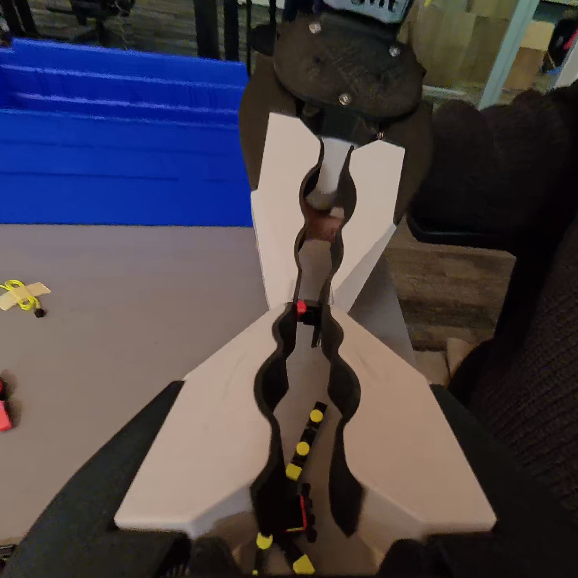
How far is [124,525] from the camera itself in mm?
60

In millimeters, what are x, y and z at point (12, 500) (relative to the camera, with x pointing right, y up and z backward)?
(-145, -114, -196)

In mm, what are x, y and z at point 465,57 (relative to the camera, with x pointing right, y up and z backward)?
(1720, 2145, -3953)

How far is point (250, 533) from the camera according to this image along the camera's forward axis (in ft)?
0.21

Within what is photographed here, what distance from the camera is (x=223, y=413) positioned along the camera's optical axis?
0.273 ft

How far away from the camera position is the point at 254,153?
179 millimetres

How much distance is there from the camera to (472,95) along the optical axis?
397.3 cm

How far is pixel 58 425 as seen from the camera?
0.23m

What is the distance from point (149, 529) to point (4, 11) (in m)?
4.37

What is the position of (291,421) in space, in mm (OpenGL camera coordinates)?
(2, -91, -244)

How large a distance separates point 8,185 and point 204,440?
1.252 feet

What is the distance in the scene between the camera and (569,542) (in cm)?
5.2

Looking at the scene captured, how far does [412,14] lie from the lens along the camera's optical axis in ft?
12.58

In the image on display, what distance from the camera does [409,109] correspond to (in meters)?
0.19
